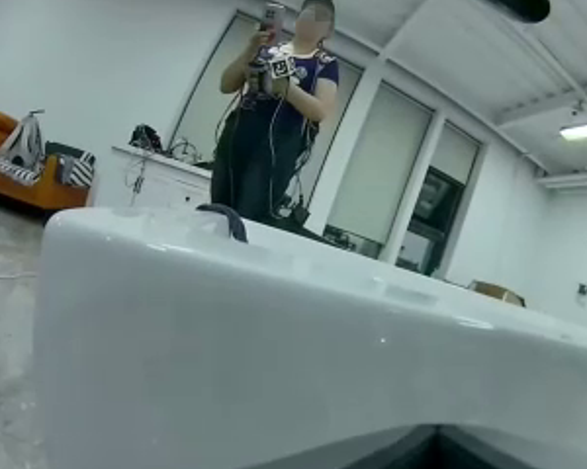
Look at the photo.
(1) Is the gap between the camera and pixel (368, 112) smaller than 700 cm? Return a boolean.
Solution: True
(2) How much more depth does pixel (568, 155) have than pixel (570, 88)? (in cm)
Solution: 77 cm.
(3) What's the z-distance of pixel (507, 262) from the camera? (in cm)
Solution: 317 cm.
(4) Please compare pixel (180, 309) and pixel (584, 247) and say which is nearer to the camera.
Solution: Pixel (180, 309).
